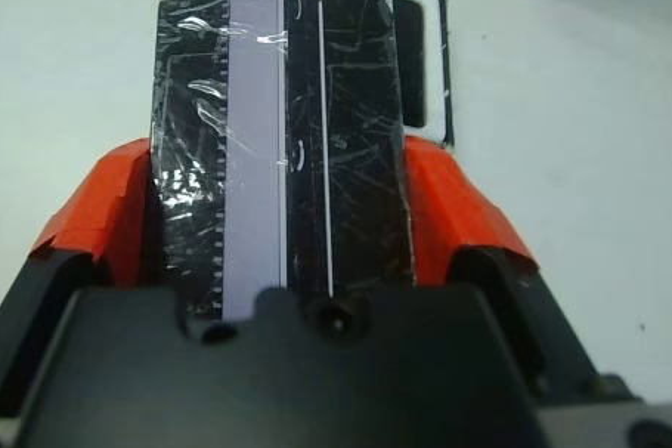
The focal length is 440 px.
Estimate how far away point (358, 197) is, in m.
0.108
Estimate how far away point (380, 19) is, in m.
0.126
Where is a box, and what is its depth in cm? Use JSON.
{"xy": [430, 64], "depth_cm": 18.7}
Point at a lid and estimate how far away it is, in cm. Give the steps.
Position in the image: (273, 116)
Endpoints: (152, 130), (402, 114)
Size in the image = sqrt((402 - 152)**2 + (130 - 114)**2) = 251 px
Actual size ~ 6.6 cm
Depth = focal length * actual size / size in the image = 440 * 6.6 / 251 = 11.6 cm
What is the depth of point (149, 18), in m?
0.220
